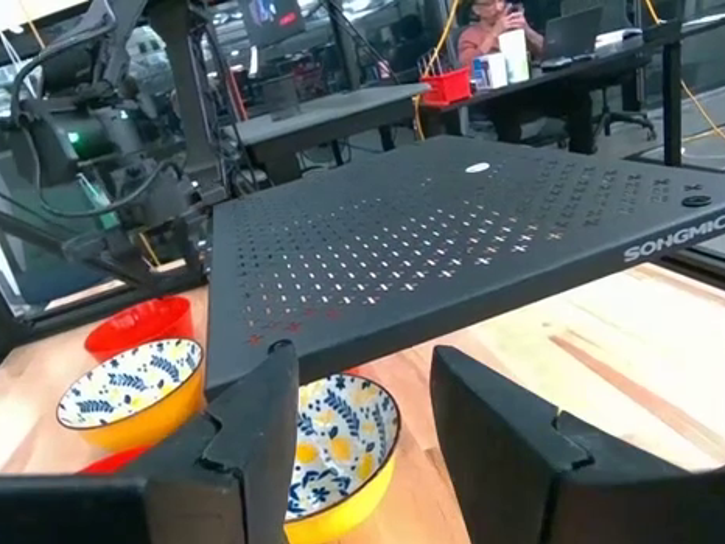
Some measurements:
If the robot picked up the floral bowl near <344, 443>, which horizontal direction would it need to carry it to reach the rack near <469, 233>? -> Right
Tell me whether the rack near <469, 233> needs to go down or up in the image to reach the floral bowl near <344, 443>. -> Down
Is 0.076 m forward too far, in the sense that the gripper's fingertips would go past the floral bowl near <344, 443>? -> No
